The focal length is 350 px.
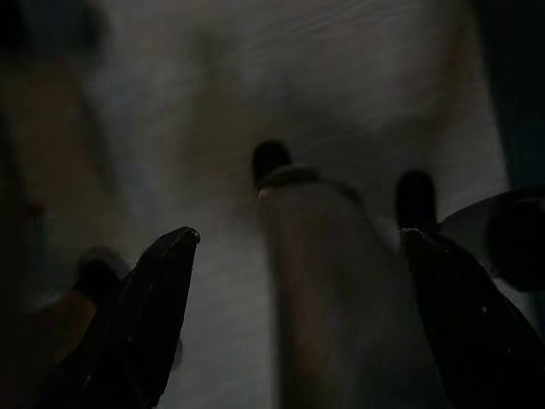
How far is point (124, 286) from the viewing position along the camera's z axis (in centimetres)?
7.6

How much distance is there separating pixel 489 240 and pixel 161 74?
0.518m

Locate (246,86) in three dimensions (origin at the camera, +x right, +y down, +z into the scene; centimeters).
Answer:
(-4.6, -18.9, 56.4)

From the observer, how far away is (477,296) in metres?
0.075

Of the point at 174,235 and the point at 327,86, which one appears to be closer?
the point at 174,235

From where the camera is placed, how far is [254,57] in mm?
562

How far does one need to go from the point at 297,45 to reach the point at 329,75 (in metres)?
0.070

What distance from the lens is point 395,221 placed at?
60.2 centimetres

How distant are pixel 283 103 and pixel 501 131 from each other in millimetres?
368

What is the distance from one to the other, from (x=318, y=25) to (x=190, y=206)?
1.183ft

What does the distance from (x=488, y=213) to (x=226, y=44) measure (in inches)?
17.57

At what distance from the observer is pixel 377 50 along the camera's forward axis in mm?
558

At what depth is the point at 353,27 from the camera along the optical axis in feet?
1.807

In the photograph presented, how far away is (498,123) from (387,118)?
19.0 centimetres

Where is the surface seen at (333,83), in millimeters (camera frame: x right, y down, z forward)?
(94, -193, 562)

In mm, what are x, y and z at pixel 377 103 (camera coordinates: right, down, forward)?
(167, -162, 567)

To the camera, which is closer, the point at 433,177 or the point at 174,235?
the point at 174,235

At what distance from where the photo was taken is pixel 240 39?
0.558 m

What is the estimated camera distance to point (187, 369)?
630 mm

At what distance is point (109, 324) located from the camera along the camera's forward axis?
0.068 meters
